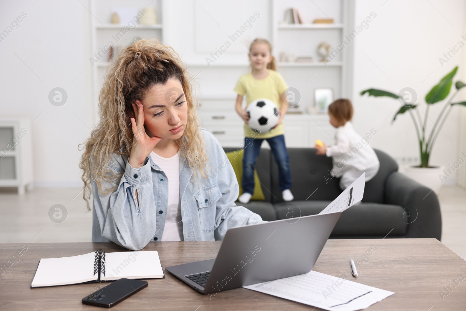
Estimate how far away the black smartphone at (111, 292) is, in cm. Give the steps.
Opposite edges: (82, 302), (147, 283)
Actual size across the view: about 13.5 cm
Size in the image = sqrt((147 - 82)^2 + (302 - 283)^2) = 68 px
Focal length: about 400 px
Depth = focal length * actual size / size in the image = 400 * 13.5 / 68 = 79.4 cm
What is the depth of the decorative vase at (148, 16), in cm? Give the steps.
Opposite edges: (139, 18), (156, 18)
Actual size across the view: about 20.9 cm
Size in the image = 156 - 139 = 17 px
Depth = focal length * actual size / size in the image = 400 * 20.9 / 17 = 491.8 cm
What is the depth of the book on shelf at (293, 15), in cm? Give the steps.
Opposite edges: (284, 19), (301, 19)
Actual size across the view: about 22.1 cm
Size in the image = 301 - 284 = 17 px
Depth = focal length * actual size / size in the image = 400 * 22.1 / 17 = 520.0 cm
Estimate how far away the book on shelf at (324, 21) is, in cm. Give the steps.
Opposite edges: (313, 21), (333, 21)
Actual size across the view: about 25.8 cm
Size in the image = 333 - 313 = 20 px
Depth = focal length * actual size / size in the image = 400 * 25.8 / 20 = 516.0 cm
